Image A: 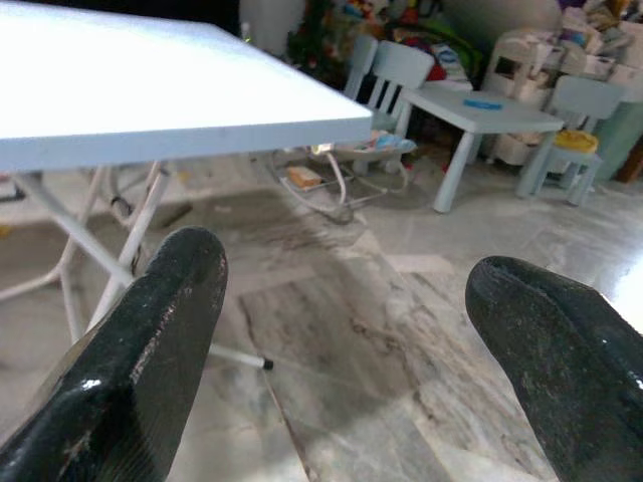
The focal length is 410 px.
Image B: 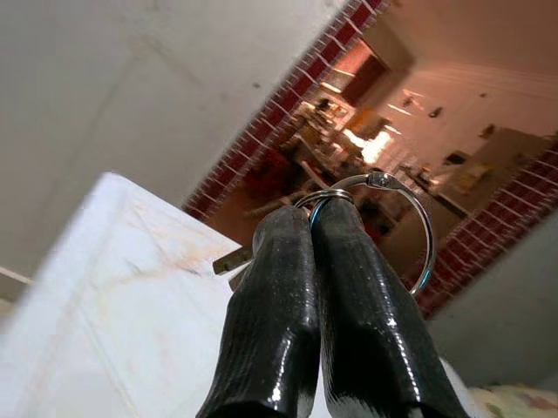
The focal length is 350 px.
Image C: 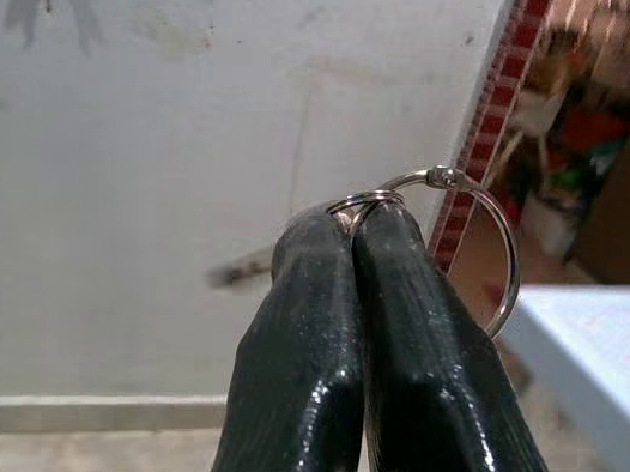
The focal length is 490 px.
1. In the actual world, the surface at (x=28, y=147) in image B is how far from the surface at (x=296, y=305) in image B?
Around 1.018 metres.
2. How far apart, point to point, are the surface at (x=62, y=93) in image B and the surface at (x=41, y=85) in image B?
It's about 0.046 metres.
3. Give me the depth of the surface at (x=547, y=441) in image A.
The surface at (x=547, y=441) in image A sits about 0.075 metres away.
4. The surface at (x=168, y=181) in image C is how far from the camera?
Around 0.842 metres.
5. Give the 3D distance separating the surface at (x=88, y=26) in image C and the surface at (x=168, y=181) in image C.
~0.270 metres
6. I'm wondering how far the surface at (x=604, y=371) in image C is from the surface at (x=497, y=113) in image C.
My estimate is 0.612 metres.
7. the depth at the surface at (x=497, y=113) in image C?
0.870 metres, roughly.
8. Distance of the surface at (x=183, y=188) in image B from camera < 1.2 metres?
yes
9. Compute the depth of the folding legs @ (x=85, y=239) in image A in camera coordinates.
Estimated at 0.696 metres.
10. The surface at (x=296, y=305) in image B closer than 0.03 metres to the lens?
no
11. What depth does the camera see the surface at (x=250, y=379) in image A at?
Looks like 1.029 metres.
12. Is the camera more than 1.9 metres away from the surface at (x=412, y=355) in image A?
no
